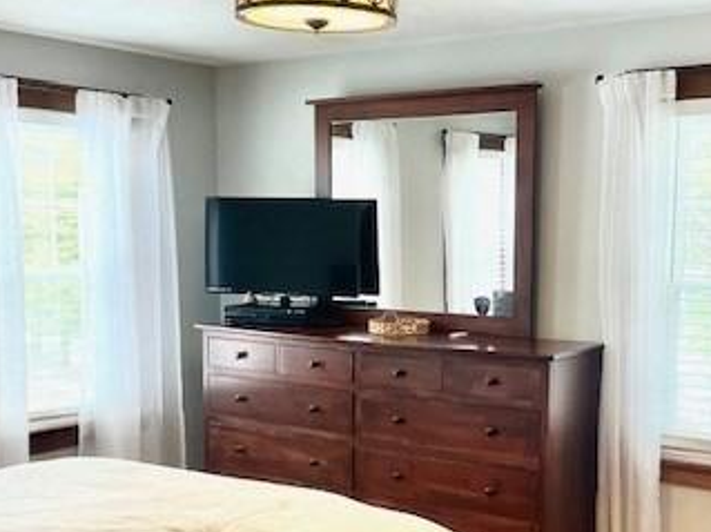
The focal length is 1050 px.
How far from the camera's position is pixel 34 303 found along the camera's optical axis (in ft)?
14.9

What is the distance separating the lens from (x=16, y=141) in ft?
14.2

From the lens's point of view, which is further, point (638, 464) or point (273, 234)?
point (273, 234)

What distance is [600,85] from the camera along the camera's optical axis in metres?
4.11

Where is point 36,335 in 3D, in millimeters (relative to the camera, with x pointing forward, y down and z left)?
(4534, 300, 1369)

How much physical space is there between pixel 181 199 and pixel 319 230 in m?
0.90

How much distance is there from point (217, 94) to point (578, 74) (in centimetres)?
198

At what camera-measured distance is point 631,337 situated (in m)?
3.96

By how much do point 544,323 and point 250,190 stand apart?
174cm

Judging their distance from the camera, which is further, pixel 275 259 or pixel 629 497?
pixel 275 259

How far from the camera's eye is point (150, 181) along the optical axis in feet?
16.0

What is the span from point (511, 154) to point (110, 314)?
6.21ft

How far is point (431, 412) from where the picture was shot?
157 inches

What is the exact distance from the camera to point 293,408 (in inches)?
174

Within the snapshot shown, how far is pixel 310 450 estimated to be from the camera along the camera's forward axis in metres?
4.34

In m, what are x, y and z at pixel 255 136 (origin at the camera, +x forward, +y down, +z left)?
(5.27, -0.63, 0.49)

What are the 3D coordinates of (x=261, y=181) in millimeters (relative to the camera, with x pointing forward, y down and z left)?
(5246, -413, 461)

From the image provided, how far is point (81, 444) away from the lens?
4610 millimetres

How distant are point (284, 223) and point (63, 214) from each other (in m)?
0.96

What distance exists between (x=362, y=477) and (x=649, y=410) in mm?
1161
